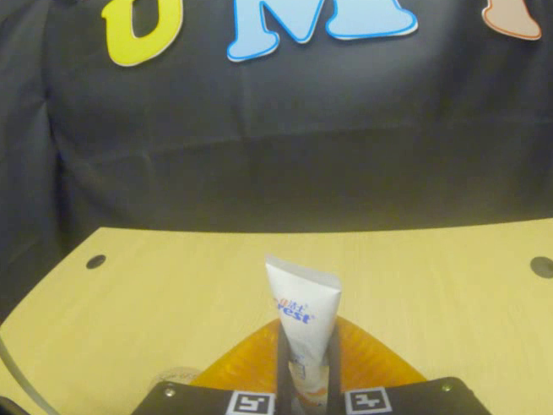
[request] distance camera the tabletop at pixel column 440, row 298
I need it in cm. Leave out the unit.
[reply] 28.0
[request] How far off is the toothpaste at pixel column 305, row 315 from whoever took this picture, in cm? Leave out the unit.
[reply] 10.9
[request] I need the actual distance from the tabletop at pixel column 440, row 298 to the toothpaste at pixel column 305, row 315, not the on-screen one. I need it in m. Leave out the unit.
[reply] 0.271
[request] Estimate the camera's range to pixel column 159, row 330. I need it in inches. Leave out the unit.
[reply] 12.6
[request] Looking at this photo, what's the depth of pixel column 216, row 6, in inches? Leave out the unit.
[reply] 16.4
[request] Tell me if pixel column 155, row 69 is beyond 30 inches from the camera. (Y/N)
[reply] N.
